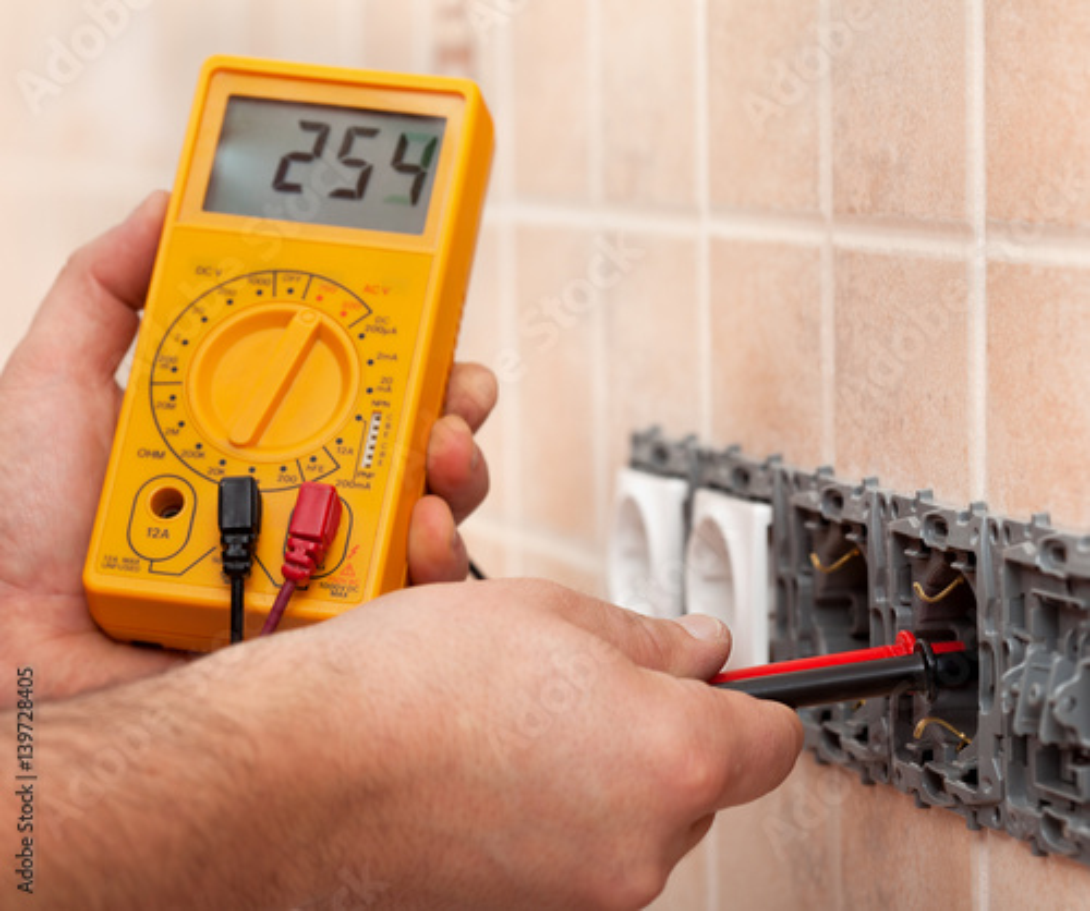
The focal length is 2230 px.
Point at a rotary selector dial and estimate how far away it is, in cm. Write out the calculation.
Position in the image: (262, 378)
Edges: (177, 454), (354, 295)
Span in pixels = sqrt((354 - 177)**2 + (454 - 295)**2) = 238 px
Real span ~ 5.7 cm
Depth = focal length * real span / span in pixels = 2230 * 5.7 / 238 = 53.4 cm
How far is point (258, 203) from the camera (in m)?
0.54
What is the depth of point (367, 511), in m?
0.52
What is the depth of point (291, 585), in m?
0.51
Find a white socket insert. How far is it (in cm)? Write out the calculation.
Position in the image: (731, 572)
Edges: (716, 491), (746, 665)
Span in pixels = sqrt((746 - 716)**2 + (665 - 491)**2) = 177 px
Real span ~ 4.3 cm
Depth = focal length * real span / span in pixels = 2230 * 4.3 / 177 = 54.2 cm
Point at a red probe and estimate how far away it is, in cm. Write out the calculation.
Position in the image: (855, 674)
Edges: (713, 685), (971, 663)
Span in pixels = sqrt((971 - 713)**2 + (685 - 663)**2) = 259 px
Real span ~ 5.4 cm
Depth = focal length * real span / span in pixels = 2230 * 5.4 / 259 = 46.5 cm
